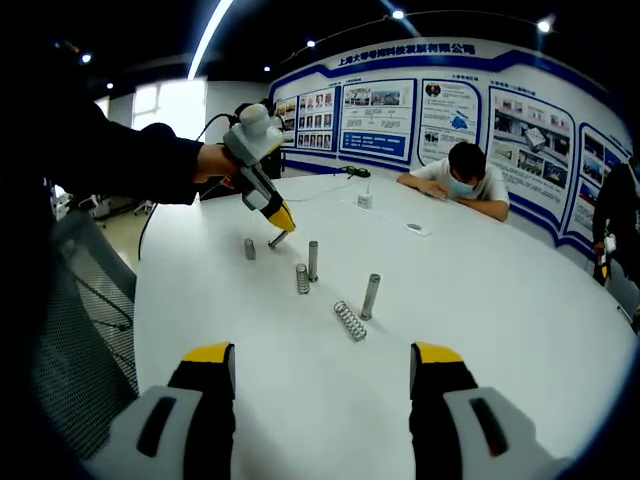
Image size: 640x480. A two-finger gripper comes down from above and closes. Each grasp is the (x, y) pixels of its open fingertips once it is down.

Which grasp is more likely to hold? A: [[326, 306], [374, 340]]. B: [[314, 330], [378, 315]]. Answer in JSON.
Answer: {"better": "A", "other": "blocked"}

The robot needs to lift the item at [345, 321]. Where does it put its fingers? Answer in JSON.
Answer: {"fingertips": [[334, 301], [365, 347]]}

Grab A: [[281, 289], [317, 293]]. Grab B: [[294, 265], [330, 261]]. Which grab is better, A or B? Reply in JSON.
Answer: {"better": "B", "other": "slips"}

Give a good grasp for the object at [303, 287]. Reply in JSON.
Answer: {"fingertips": [[301, 260], [320, 268]]}

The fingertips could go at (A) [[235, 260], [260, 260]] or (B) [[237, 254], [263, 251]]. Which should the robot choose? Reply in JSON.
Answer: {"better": "B", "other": "misses"}

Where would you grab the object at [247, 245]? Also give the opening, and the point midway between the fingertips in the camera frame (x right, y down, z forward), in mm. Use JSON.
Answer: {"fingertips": [[239, 252], [260, 249]], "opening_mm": 36, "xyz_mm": [-125, 6, 344]}

